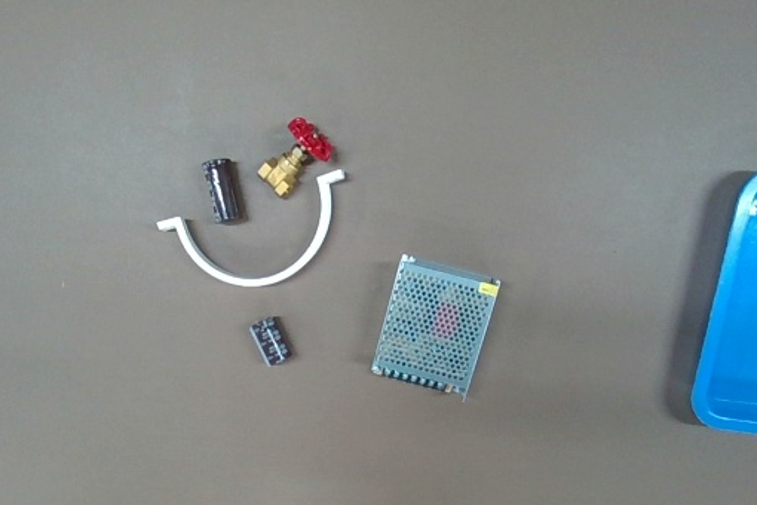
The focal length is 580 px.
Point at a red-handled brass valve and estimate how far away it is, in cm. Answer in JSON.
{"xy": [278, 171], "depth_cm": 57.3}
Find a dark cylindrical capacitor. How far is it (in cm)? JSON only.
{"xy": [218, 171], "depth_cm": 57.1}
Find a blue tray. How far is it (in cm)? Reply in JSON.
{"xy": [753, 386], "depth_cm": 60.9}
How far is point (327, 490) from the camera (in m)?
0.660
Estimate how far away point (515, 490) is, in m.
0.647
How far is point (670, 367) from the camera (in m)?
0.612
